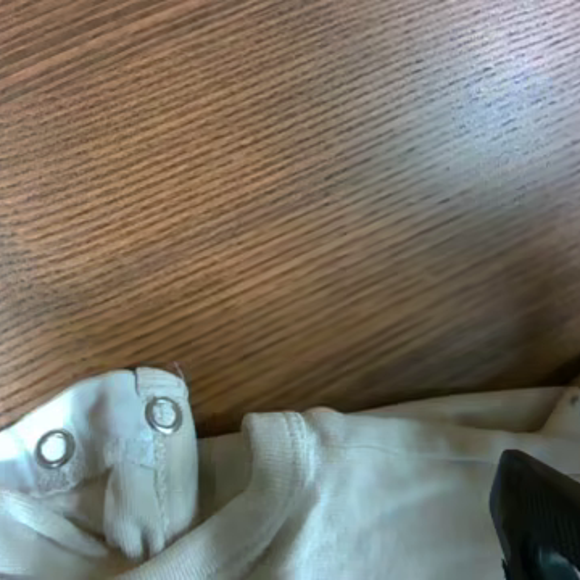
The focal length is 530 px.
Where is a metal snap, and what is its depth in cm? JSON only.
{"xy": [163, 411], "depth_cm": 13.1}
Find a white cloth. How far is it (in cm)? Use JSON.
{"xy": [331, 493], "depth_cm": 13.3}
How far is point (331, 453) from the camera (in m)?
0.13
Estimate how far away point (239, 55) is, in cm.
13.1
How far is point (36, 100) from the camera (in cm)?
12.2
